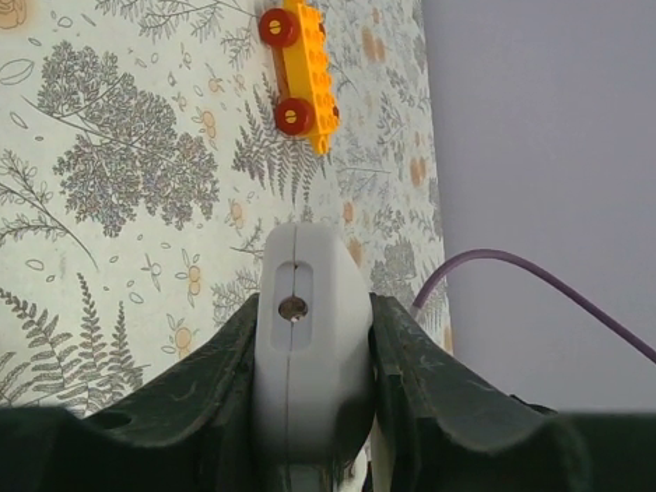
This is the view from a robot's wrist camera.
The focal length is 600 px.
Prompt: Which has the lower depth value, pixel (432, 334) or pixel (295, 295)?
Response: pixel (295, 295)

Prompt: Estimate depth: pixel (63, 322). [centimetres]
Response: 25.8

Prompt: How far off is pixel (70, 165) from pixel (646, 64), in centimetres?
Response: 75.9

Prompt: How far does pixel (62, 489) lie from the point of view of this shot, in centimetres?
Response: 3.7

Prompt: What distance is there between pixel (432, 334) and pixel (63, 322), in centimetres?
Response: 57.3

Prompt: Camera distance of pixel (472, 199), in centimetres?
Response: 86.8

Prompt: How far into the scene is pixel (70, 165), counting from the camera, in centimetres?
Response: 26.8

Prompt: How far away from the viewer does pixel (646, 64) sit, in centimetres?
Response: 77.0

